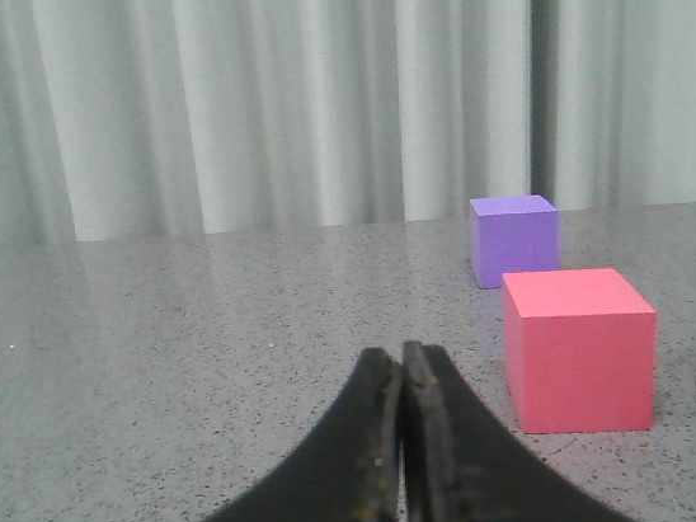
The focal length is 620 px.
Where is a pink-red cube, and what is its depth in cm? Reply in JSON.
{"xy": [578, 325], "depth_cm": 28.0}
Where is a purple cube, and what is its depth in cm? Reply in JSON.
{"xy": [513, 229], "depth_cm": 47.7}
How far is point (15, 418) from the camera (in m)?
0.344
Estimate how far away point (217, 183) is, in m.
0.699
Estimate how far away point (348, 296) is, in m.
0.489
